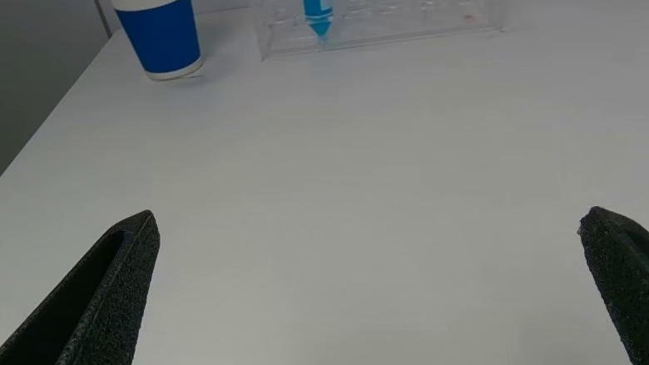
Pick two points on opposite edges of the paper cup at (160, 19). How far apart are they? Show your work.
Physical size ~ 6.6 cm
Edge pixels: (121, 26), (194, 14)
Apparent size = sqrt((194 - 121)**2 + (26 - 14)**2) = 74 px
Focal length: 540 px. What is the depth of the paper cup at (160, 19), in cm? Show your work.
Depth = focal length * physical size / apparent size = 540 * 6.6 / 74 = 48.2 cm
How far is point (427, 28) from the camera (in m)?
0.518
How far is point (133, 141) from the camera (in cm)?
43.6
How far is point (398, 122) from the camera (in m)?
0.404
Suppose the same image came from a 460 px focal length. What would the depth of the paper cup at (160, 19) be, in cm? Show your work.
Depth = focal length * physical size / apparent size = 460 * 6.6 / 74 = 41.0 cm
